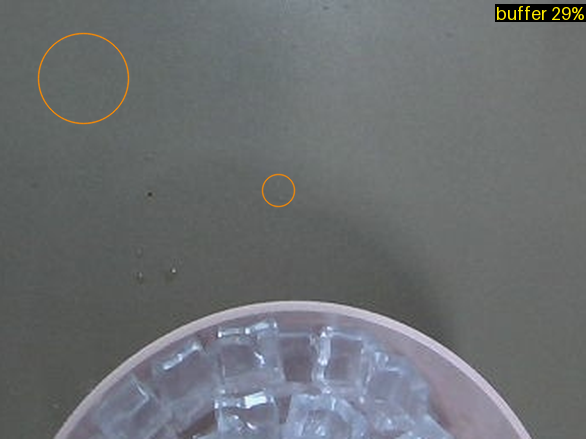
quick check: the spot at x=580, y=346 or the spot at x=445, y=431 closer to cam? I'd say the spot at x=445, y=431.
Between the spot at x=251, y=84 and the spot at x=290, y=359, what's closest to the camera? Pretty sure it's the spot at x=290, y=359.
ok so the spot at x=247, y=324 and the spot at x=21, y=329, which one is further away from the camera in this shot The spot at x=21, y=329 is deeper.
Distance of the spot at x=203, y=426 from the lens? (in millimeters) 318 millimeters from the camera.
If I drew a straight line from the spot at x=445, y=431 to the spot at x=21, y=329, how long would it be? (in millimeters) They're about 192 millimeters apart.
